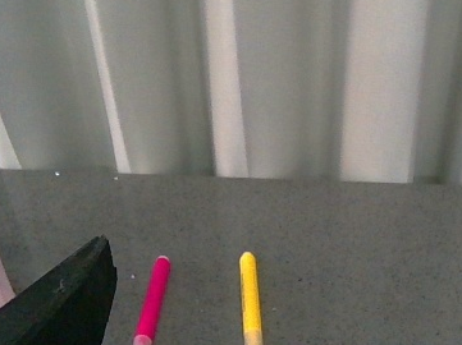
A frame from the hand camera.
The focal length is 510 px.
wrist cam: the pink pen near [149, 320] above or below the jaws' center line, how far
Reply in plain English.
Around 28.6 cm down, I think.

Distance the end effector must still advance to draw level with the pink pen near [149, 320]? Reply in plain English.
Roughly 22.7 cm.

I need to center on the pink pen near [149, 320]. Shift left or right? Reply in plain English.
Easy: left.

